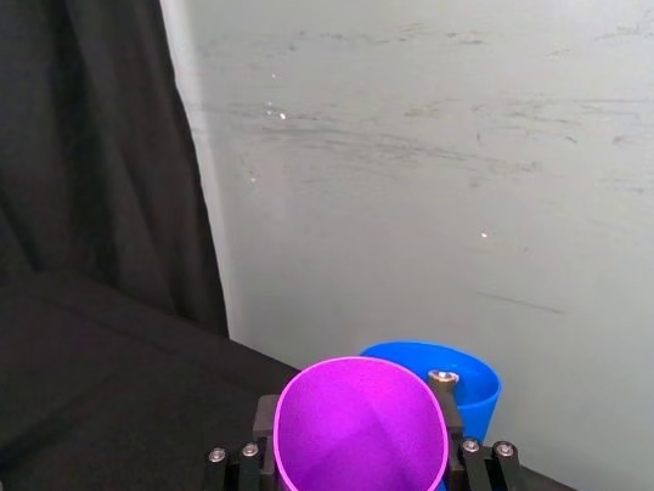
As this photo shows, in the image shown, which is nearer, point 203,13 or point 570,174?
point 570,174

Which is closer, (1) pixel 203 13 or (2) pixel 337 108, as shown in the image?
(2) pixel 337 108

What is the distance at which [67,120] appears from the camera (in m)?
0.706

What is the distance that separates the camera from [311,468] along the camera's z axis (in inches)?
6.53

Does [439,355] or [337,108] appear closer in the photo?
[439,355]

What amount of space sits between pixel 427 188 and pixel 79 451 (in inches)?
19.38

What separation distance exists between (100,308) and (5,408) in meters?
0.178

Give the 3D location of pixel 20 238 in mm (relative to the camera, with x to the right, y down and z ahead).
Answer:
(-460, -10, 705)

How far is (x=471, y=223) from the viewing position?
62.5 centimetres

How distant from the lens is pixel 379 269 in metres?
0.747

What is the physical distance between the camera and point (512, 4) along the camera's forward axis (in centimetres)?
49.6

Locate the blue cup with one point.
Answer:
[467, 377]

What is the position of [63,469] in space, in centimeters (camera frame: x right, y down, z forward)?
(-22.5, 19.2, 39.7)

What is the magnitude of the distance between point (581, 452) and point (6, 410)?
727 millimetres

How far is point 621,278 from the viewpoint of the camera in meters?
0.546

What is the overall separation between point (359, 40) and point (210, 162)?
14.69 inches

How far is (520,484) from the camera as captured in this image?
0.125 m

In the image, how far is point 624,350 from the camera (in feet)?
1.899

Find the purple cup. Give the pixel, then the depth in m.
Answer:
(360, 440), 0.166 m
